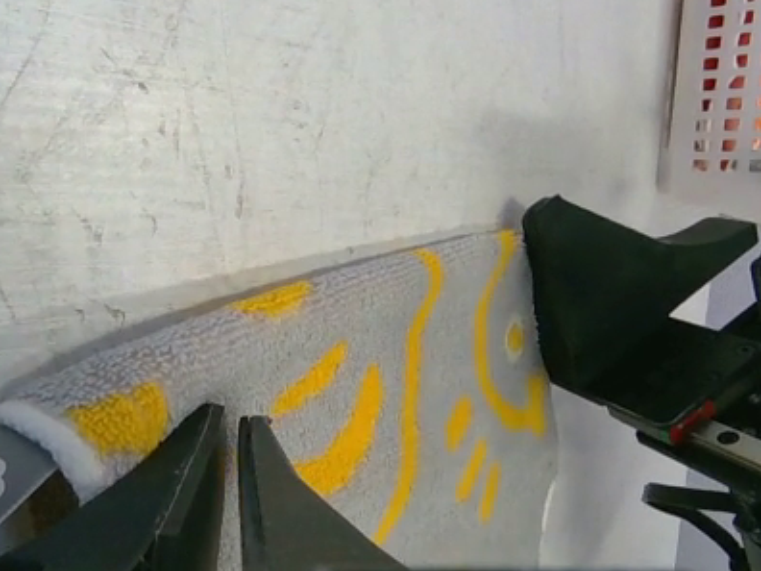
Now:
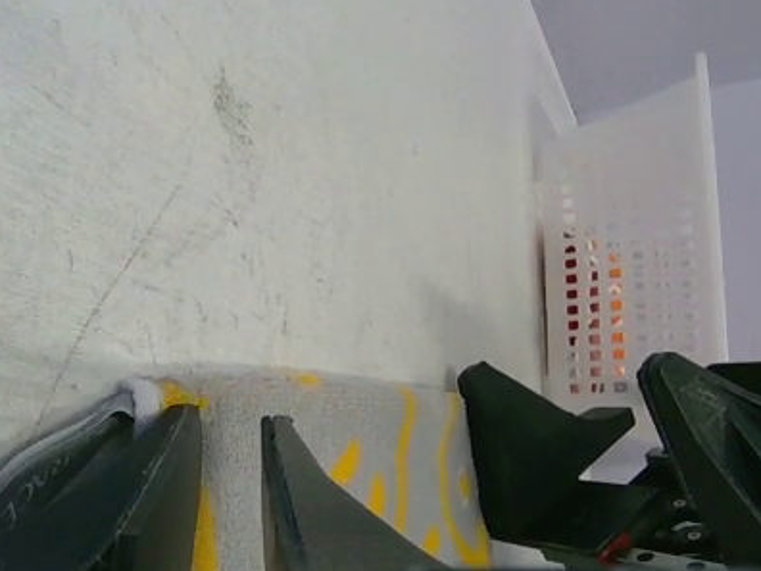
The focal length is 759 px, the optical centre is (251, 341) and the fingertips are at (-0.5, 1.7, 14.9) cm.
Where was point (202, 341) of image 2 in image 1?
[95, 267]
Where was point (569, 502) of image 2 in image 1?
[650, 351]
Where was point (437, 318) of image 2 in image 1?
[500, 126]
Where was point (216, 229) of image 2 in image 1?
[107, 105]
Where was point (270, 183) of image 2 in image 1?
[204, 7]
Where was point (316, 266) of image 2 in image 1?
[293, 107]
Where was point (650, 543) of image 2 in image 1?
[740, 412]
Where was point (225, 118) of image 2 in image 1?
out of view
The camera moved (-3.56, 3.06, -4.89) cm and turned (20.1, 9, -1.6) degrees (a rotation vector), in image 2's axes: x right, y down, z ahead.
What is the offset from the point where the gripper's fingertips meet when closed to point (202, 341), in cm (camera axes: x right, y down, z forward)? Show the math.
In image 1: (95, 267)
Lens distortion: small
With the camera's turn undone = (95, 267) rotated by (-20.1, -9, 1.6) degrees = (-44, 535)
Disparity in x = -44 - 202 = -246 px
Pixels from centre = -44 - 251 = -295 px
Depth = (focal length * move right - pixels from centre * move ahead) / disparity = (759 * (-3.56) - (-295) * (-4.89)) / (-246) = (-2702.04 - 1442.55) / (-246) = -4144.59 / (-246) = 16.8 cm
Right of the camera = (x - centre x) * depth / focal length = (202 - 251) * 16.8 / 759 = -1.1 cm
Down from the camera = (y - centre y) * depth / focal length = (341 - 341) * 16.8 / 759 = 0.0 cm
Offset = (right, down, depth) - fingertips = (-1.1, 0.0, 16.8) - (-0.5, 1.7, 14.9) = (-0.6, -1.7, 1.9) cm
Would the fingertips close on that exact spot? no
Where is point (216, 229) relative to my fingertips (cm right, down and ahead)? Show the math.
In image 1: (107, 105)
Lens distortion: small
With the camera's turn undone = (107, 105) rotated by (-20.1, -9, 1.6) degrees = (-10, 370)
Disparity in x = -10 - 216 = -226 px
Pixels from centre = -10 - 251 = -261 px
Depth = (focal length * move right - pixels from centre * move ahead) / disparity = (759 * (-3.56) - (-261) * (-4.89)) / (-226) = (-2702.04 - 1276.29) / (-226) = -3978.33 / (-226) = 17.6 cm
Right of the camera = (x - centre x) * depth / focal length = (216 - 251) * 17.6 / 759 = -0.8 cm
Down from the camera = (y - centre y) * depth / focal length = (229 - 341) * 17.6 / 759 = -2.6 cm
Offset = (right, down, depth) - fingertips = (-0.8, -2.6, 17.6) - (-0.5, 1.7, 14.9) = (-0.3, -4.3, 2.7) cm
Would the fingertips close on that exact spot? no
